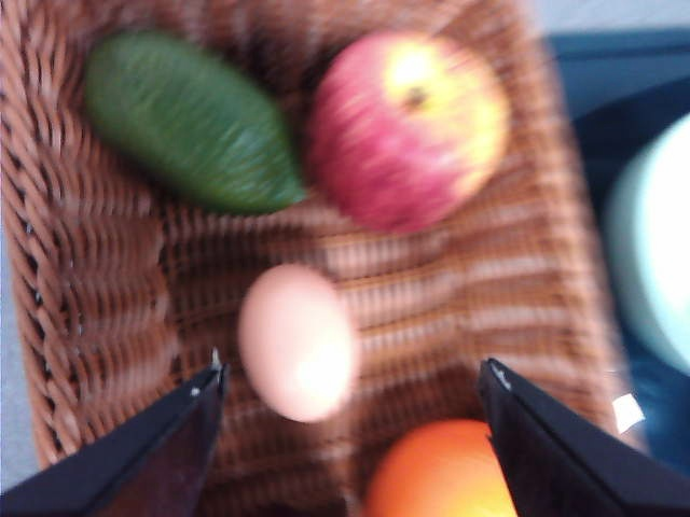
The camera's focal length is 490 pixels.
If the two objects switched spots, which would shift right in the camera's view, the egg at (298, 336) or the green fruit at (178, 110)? The green fruit.
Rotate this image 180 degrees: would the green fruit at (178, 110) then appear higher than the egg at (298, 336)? No.
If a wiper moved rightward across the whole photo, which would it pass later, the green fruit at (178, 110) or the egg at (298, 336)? The egg.
